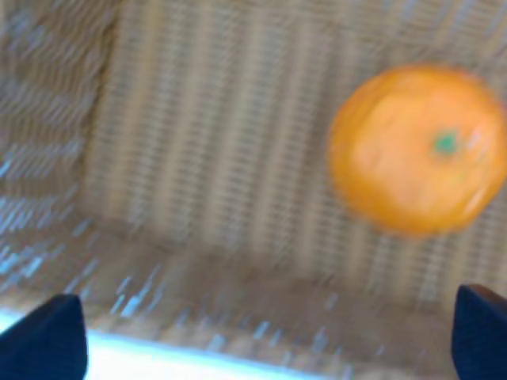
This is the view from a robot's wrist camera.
Q1. left or right to line up w/ the tan basket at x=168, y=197?
A1. Easy: left.

Q2. How much should the hand move up or down, in its own frame, to line up with the fruit? In cm, please.
A2. Offset is 1.1 cm up.

Q3. Distance of the tan basket from the lens? In cm, please.
A3. The tan basket sits about 26.1 cm away.

Q4. How far left or right should I steer the arm to line up with the fruit? In cm, please.
A4. Probably 7.2 cm right.

